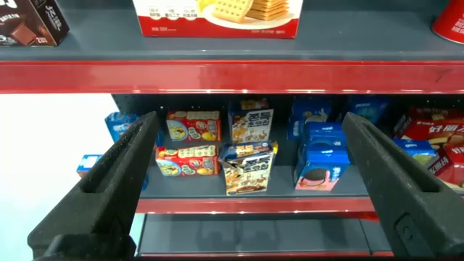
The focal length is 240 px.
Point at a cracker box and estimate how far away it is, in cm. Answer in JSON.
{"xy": [250, 112], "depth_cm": 55.7}
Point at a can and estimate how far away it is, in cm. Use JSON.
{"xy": [448, 24], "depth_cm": 30.5}
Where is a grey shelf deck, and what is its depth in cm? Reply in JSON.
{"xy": [350, 29], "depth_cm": 31.3}
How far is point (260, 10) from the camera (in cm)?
26.6
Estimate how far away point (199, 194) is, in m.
0.56
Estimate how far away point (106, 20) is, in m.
0.30
